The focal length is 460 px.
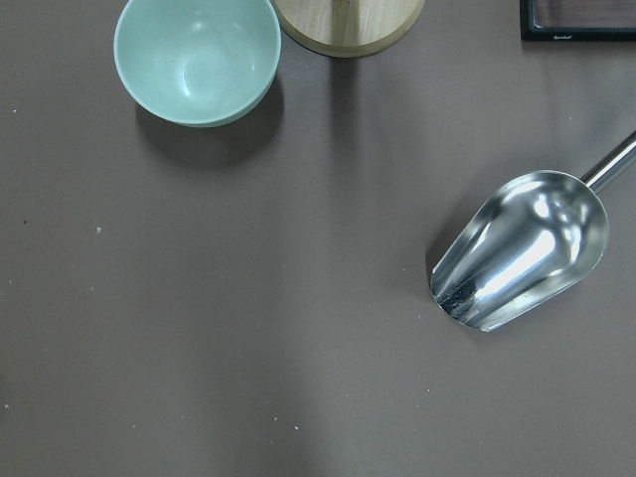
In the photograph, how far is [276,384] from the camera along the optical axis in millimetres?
399

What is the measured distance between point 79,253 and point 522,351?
0.401 meters

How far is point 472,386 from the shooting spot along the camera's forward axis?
397 millimetres

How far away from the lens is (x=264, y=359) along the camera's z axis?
401mm

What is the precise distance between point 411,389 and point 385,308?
0.238ft

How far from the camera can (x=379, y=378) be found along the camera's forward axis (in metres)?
0.399

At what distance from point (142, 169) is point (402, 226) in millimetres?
241

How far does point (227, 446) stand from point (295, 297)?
0.140 m

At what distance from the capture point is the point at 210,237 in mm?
411

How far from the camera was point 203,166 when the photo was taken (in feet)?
1.368

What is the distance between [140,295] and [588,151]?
0.421 meters

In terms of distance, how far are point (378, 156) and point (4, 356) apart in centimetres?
37.7

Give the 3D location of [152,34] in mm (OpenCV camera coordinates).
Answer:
(-143, -174, 393)

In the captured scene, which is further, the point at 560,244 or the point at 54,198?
the point at 54,198

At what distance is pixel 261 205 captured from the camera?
413 mm

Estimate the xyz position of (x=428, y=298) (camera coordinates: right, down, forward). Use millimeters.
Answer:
(96, 54, 404)

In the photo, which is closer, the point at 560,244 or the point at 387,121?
the point at 560,244

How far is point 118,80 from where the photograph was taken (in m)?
0.425

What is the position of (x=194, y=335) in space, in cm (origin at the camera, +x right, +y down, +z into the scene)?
(-11.0, 8.6, 40.4)

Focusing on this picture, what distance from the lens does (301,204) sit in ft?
1.354
